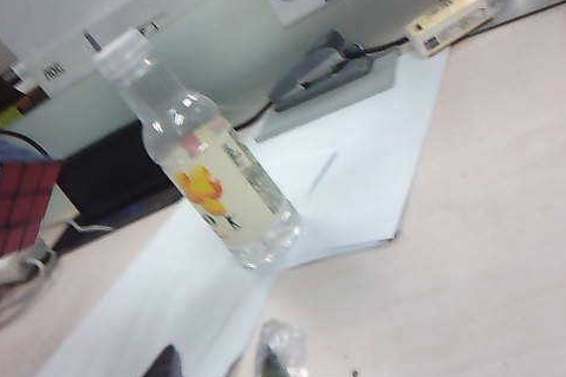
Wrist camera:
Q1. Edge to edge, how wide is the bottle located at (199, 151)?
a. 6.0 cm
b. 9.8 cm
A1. a. 6.0 cm

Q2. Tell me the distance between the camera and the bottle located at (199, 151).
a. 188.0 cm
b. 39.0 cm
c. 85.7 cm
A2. b. 39.0 cm

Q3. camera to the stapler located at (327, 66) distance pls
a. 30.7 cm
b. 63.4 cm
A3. b. 63.4 cm

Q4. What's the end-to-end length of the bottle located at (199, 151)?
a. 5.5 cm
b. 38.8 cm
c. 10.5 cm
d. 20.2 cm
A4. d. 20.2 cm

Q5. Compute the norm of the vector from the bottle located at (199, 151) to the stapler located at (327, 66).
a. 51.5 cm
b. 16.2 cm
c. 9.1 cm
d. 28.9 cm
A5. d. 28.9 cm

